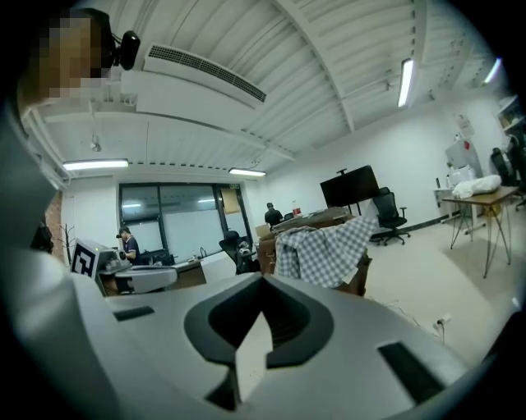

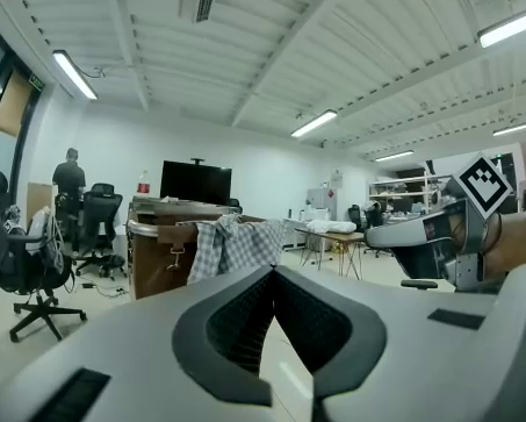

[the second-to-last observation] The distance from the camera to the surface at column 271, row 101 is 5 feet.
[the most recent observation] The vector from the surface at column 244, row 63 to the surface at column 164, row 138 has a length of 7 feet.
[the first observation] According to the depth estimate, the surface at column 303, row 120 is 7 feet from the camera.
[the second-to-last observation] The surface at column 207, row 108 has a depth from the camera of 4 feet.
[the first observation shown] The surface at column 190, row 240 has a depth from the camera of 9 feet.
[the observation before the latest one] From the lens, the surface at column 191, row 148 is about 7 feet away.
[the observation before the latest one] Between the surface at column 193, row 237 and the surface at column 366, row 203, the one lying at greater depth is the surface at column 193, row 237.
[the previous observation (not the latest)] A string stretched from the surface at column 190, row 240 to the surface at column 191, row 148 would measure 7 feet.
